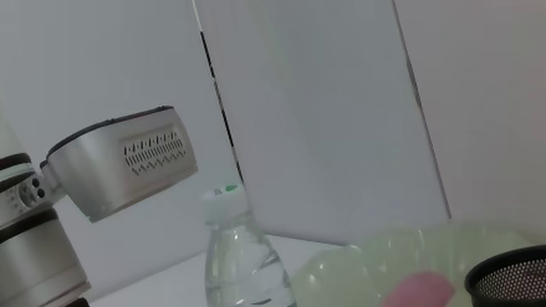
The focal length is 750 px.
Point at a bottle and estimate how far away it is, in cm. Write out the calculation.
Position in the image: (248, 286)
Edge pixels: (207, 287), (283, 268)
Size in the image = √((283 - 207)² + (287 - 268)²) = 78 px
Physical size ≈ 5.3 cm
Depth = focal length × physical size / size in the image = 750 × 5.3 / 78 = 51.0 cm
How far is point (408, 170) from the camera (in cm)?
79.3
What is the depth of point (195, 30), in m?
1.081
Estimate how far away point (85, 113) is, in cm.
99.9
